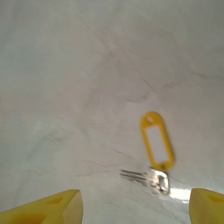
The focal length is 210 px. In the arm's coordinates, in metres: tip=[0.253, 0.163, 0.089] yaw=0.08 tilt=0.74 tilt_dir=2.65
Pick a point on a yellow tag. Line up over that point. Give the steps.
Yellow tag: at (157, 140)
Going straight down, the gripper lands at: (200, 160)
Offset right in the picture ≈ -0.036 m
Offset up in the picture ≈ 0.011 m
Picture right, in the arm's axes = (cos(yaw), sin(yaw)) = (cos(0.08), sin(0.08)) = (0.997, 0.080)
Picture up, in the arm's axes = (-sin(yaw), cos(yaw)) = (-0.080, 0.997)
Move = offset right * picture right + offset up * picture up = -0.036 * (0.997, 0.080) + 0.011 * (-0.080, 0.997) = (-0.037, 0.008) m
New position = tip + move = (0.253, 0.163) + (-0.037, 0.008) = (0.216, 0.171) m
Distance to move = sqrt((-0.037)^2 + 0.008^2) = 0.038 m
Already lined up (within 0.02 m)? 0.038 >= 0.02, so no
